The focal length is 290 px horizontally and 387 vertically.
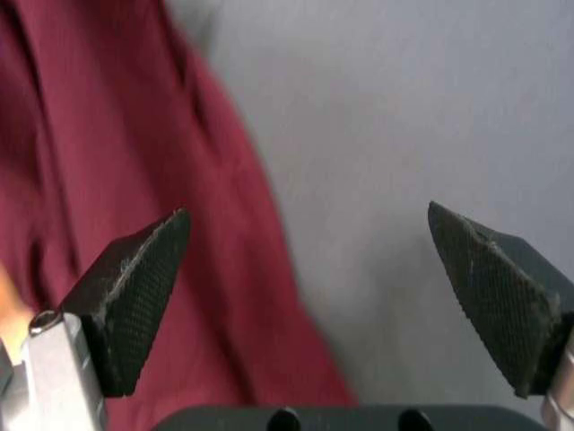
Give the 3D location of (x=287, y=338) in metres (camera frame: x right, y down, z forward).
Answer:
(0.002, 0.057, 0.182)

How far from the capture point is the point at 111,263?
84 millimetres

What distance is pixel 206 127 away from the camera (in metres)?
0.20

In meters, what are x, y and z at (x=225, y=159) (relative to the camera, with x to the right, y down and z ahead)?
(-0.039, -0.028, 0.194)

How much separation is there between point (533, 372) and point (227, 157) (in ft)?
0.55

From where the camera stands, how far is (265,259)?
0.19 meters

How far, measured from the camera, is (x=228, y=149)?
19.4cm

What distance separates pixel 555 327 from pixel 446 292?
109 mm

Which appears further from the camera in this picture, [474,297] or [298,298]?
[298,298]

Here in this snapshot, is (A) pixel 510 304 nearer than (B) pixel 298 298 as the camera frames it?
Yes

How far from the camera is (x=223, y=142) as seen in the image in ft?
0.64

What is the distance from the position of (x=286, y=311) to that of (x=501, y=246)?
124 mm

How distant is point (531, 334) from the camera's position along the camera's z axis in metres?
0.07

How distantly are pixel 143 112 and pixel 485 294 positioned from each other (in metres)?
0.19

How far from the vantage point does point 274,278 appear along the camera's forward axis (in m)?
0.19

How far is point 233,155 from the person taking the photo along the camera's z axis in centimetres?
19.3
